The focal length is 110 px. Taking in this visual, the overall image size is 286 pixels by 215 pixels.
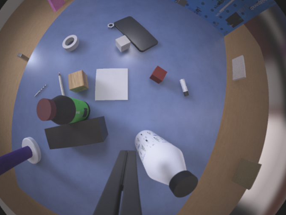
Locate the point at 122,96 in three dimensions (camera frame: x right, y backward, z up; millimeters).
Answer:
(-51, -261, 27)

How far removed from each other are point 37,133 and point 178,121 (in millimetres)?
438

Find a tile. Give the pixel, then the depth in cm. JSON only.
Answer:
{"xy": [111, 84], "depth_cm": 25.7}

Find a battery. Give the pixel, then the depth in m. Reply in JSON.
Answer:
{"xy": [184, 87], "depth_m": 0.285}

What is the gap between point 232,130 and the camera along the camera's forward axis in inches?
48.20

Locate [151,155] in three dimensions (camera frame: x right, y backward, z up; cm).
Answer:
(1.3, -13.4, -6.5)

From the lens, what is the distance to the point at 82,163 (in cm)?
23.5

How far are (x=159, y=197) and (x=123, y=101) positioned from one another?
1.127 feet

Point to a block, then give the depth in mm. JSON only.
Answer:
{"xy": [77, 133], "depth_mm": 175}

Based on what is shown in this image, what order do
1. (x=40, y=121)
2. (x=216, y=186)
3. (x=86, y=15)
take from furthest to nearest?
(x=216, y=186), (x=86, y=15), (x=40, y=121)

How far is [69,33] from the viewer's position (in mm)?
234

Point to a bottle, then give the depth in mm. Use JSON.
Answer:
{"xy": [165, 163], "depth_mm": 115}

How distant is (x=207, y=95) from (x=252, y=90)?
2506 mm

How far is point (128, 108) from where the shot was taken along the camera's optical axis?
26.5 cm

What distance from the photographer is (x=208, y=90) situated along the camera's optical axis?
12.58 inches

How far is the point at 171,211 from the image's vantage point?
281 millimetres

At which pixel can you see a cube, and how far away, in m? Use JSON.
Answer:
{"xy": [158, 75], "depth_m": 0.253}

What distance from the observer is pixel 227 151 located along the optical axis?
120.0 cm

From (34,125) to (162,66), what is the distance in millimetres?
438

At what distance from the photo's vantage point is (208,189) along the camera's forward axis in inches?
44.35

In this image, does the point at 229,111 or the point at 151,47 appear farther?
the point at 229,111

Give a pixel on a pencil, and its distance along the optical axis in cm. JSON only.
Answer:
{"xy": [61, 84], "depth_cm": 22.5}

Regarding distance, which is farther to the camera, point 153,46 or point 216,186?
point 216,186
